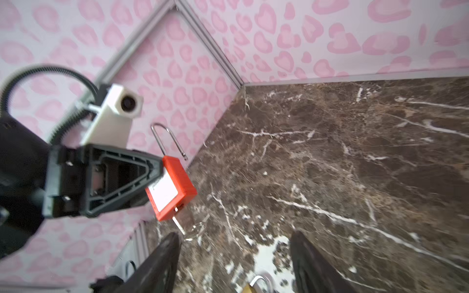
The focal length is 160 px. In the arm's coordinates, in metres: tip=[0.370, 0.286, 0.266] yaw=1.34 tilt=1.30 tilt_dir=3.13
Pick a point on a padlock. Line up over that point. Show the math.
Padlock: pixel (171, 191)
Where the gripper would land: (338, 282)
Error right in the picture ~ -0.064 m
Error up in the picture ~ 0.048 m
Picture right, in the arm's axes = (cos(yaw), sin(yaw)) = (cos(1.34), sin(1.34)) = (0.229, 0.973)
Picture up, in the arm's axes = (-sin(yaw), cos(yaw)) = (-0.973, 0.229)
Move = error right * picture right + error up * picture up = -0.064 * (0.229, 0.973) + 0.048 * (-0.973, 0.229) = (-0.061, -0.051) m
New position = tip + move = (0.370, 0.286) + (-0.061, -0.051) = (0.309, 0.235) m
Length of the move = sqrt((-0.061)**2 + (-0.051)**2) = 0.080 m
Lined up already (within 0.02 m)? 0.080 >= 0.02, so no
